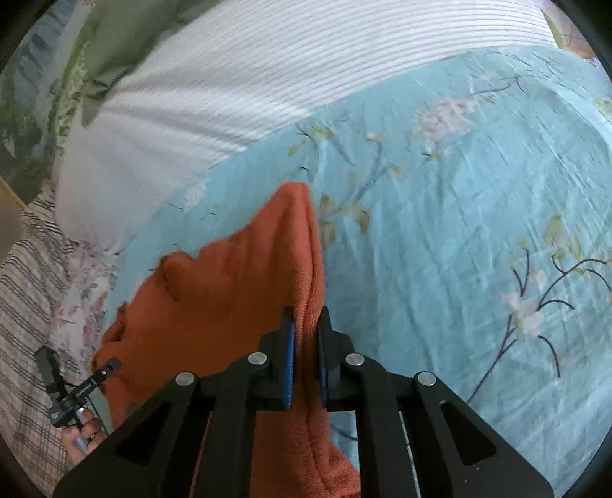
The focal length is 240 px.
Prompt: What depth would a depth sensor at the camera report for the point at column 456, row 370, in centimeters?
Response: 9.0 cm

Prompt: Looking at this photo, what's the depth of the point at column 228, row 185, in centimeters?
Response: 34.0 cm

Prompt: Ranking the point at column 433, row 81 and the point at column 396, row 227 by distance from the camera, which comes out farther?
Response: the point at column 433, row 81

